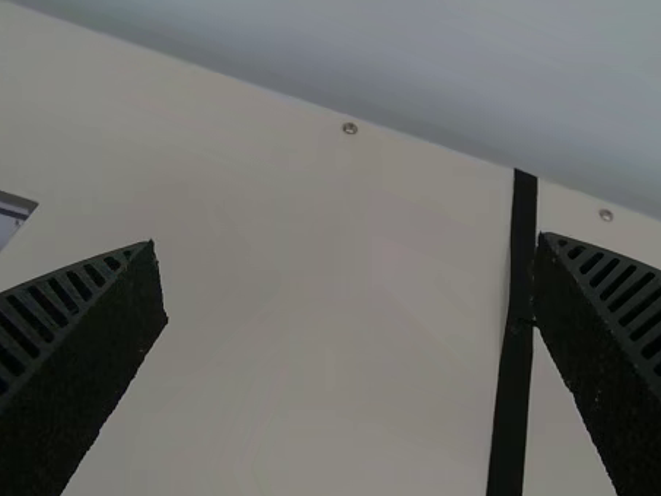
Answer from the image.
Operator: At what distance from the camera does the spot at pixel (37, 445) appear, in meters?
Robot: roughly 0.083 m
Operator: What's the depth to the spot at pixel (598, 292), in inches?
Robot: roughly 3.6 in
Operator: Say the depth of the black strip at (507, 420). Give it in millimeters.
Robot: roughly 387 mm
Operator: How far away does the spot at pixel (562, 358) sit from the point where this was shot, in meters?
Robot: roughly 0.103 m
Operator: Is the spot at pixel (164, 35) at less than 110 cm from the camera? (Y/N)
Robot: Y
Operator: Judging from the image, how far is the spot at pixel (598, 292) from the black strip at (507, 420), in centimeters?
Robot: roughly 32.5 cm
